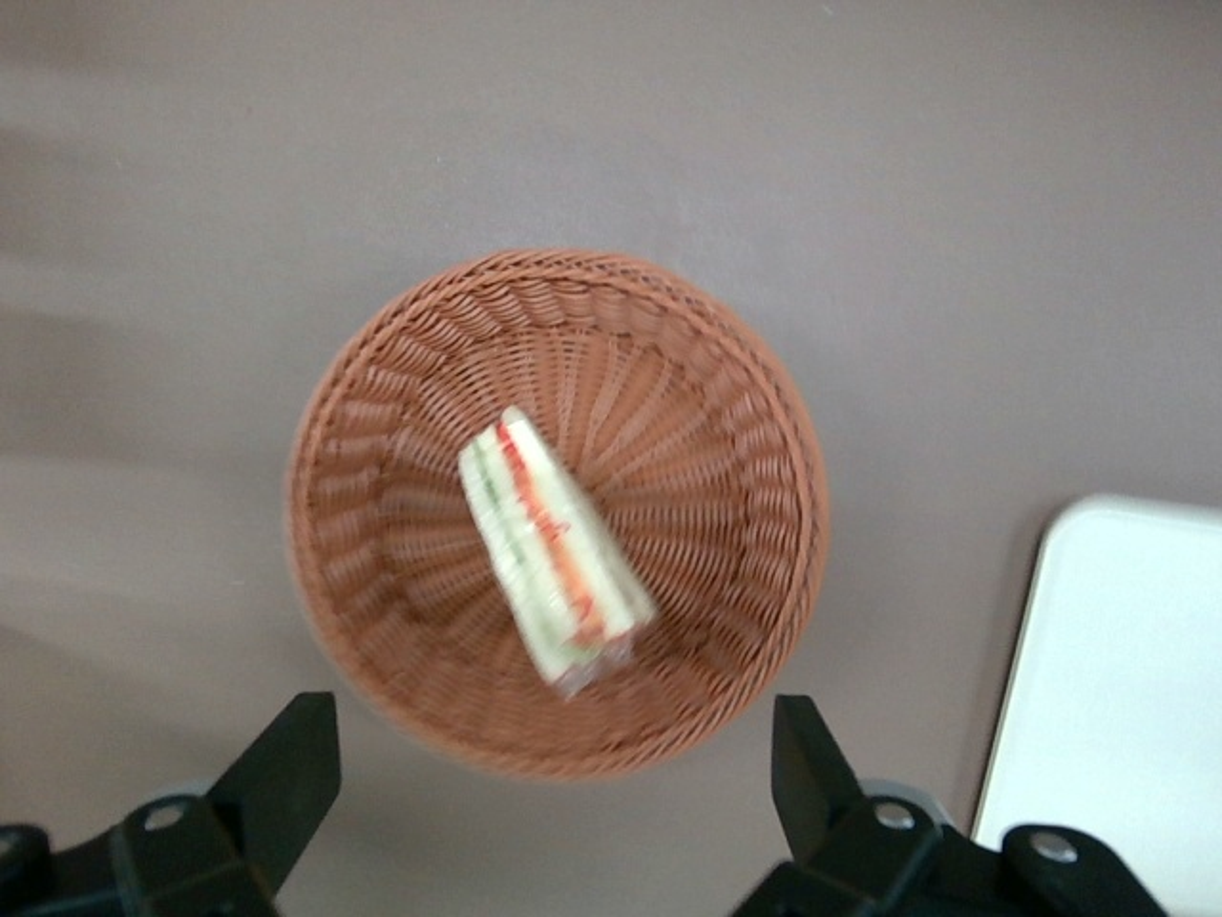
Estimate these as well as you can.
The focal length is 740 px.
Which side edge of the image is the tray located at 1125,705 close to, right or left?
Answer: Right
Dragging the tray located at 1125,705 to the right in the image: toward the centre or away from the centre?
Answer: Away from the centre
